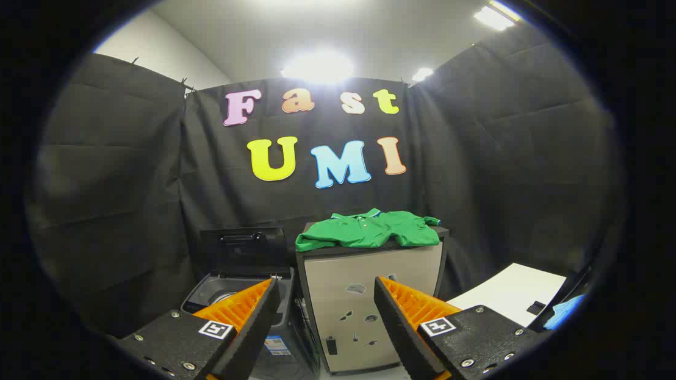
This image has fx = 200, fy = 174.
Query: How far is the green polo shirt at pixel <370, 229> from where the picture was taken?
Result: Roughly 53.3 centimeters.
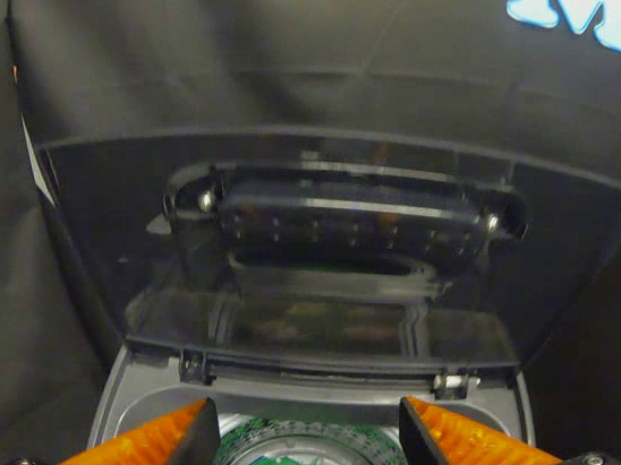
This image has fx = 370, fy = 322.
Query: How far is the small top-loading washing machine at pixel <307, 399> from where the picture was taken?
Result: Roughly 27.7 centimeters.
